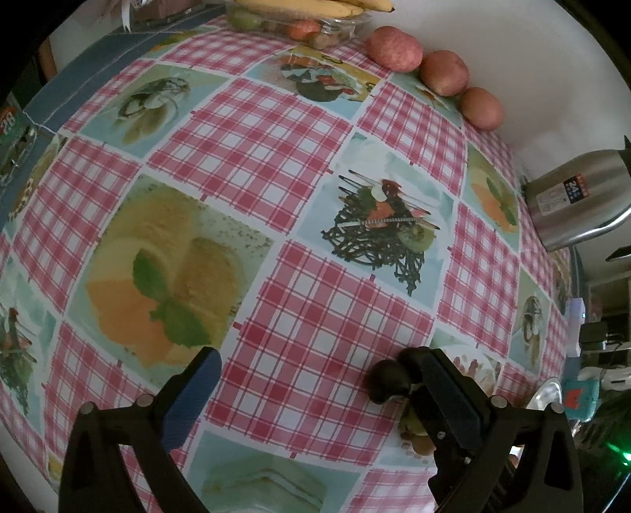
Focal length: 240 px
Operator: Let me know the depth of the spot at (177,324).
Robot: 12.0 centimetres
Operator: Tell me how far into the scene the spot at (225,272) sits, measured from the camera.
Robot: 13.4 centimetres
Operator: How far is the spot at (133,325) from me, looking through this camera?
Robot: 11.1 centimetres
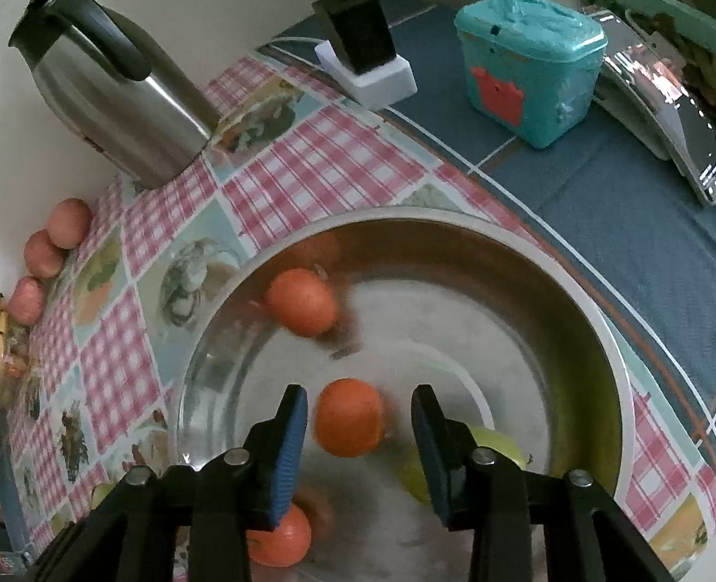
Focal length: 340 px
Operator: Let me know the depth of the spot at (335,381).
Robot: 15.0 centimetres
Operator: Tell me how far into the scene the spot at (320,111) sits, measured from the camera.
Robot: 25.6 centimetres
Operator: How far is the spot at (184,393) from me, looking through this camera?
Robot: 16.5 centimetres
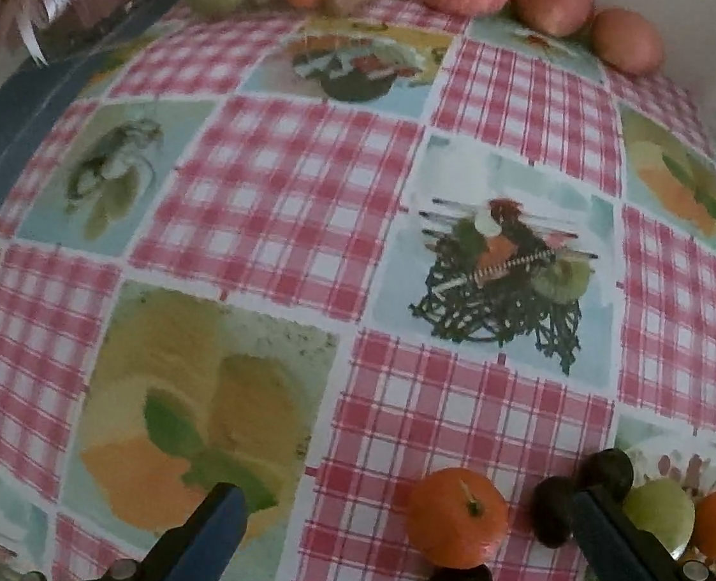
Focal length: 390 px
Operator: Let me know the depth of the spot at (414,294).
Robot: 16.7 centimetres
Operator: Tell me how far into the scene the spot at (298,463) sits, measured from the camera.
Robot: 13.9 centimetres
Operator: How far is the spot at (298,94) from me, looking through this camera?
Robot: 21.7 centimetres
